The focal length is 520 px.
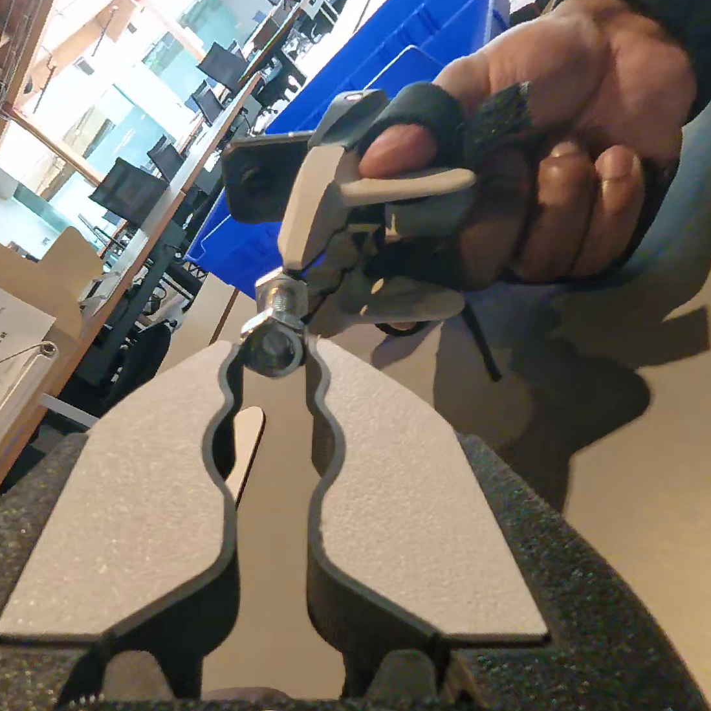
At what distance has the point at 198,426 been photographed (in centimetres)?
9.1

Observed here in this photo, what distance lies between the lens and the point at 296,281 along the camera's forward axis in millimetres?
166

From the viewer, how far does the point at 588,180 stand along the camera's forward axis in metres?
0.212

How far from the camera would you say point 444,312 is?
0.203m

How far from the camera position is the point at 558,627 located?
0.065 metres

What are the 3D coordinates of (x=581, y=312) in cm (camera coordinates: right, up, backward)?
(9.8, 1.7, -25.7)

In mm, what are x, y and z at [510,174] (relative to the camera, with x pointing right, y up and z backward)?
(55, 67, -214)

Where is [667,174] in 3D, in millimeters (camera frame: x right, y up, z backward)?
(117, 68, -231)

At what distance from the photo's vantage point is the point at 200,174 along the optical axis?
8.443 ft

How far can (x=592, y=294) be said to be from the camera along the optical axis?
261 millimetres

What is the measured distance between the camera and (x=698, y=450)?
7.33 inches

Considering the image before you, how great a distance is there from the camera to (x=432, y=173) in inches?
7.62

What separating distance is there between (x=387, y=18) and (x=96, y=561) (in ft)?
1.923
